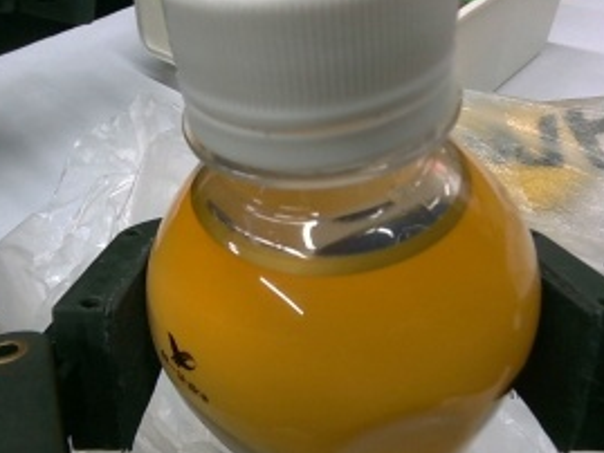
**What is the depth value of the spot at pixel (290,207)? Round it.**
6 cm

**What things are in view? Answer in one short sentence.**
A bottle of orange liquid with a white cap, dark gripper jaws, clear plastic wrapping and a white container are in view.

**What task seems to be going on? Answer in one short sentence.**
The gripper seems to be picking up or holding a bottle.

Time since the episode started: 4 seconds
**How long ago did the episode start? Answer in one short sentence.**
The episode started 4 seconds ago.

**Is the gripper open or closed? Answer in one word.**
Open

